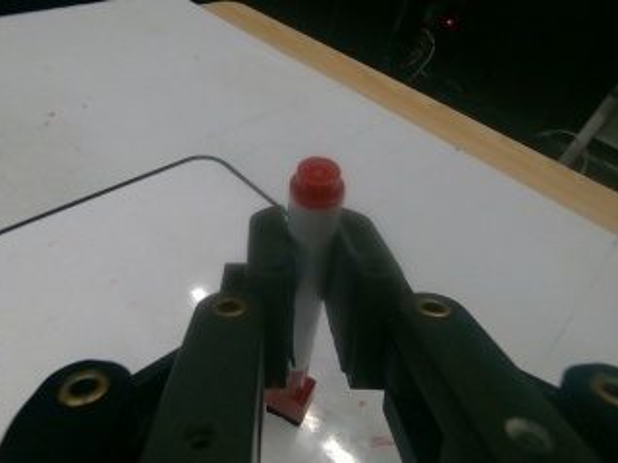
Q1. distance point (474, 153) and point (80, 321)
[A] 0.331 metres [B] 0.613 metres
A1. [A] 0.331 metres

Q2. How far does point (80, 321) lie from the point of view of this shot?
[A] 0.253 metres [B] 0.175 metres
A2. [B] 0.175 metres

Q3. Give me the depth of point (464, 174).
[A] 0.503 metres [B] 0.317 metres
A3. [B] 0.317 metres

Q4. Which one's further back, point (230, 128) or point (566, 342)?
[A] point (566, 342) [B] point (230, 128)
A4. [B] point (230, 128)

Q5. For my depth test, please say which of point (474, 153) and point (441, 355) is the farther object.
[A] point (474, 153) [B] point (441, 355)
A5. [A] point (474, 153)

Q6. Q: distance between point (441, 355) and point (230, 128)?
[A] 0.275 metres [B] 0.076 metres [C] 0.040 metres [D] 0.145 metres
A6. [A] 0.275 metres

